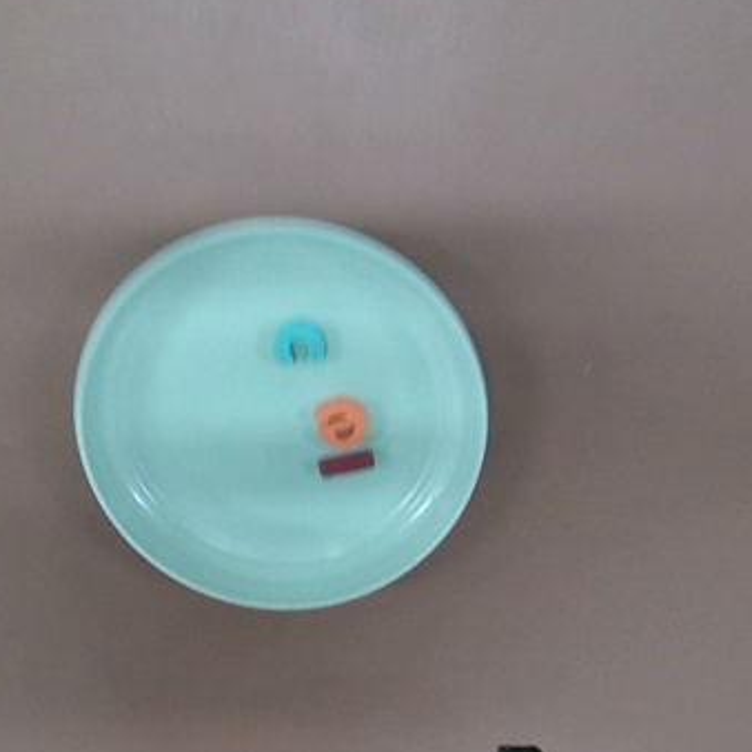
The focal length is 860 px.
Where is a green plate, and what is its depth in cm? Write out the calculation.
Position in the image: (256, 320)
Endpoints: (76, 414), (486, 414)
Size in the image = 486 − 76 = 410 px
True size ≈ 19.6 cm
Distance from the camera = focal length × true size ÷ size in the image = 860 × 19.6 ÷ 410 = 41.1 cm
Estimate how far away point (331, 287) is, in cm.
40.5
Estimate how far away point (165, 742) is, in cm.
51.5
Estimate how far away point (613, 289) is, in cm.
41.0
